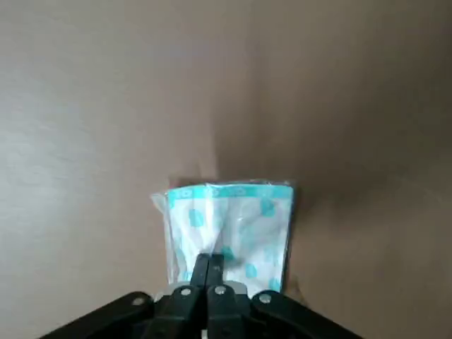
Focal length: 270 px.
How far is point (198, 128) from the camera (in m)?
0.125
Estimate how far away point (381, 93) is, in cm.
12.1
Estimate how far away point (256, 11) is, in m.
0.105
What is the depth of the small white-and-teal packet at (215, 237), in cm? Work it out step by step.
True size ≈ 6.9 cm
Opposite edges: (165, 235), (288, 241)
Size in pixels = sqrt((288 - 165)^2 + (241 - 235)^2) = 123 px
Depth = focal length * true size / size in pixels = 270 * 6.9 / 123 = 15.1 cm
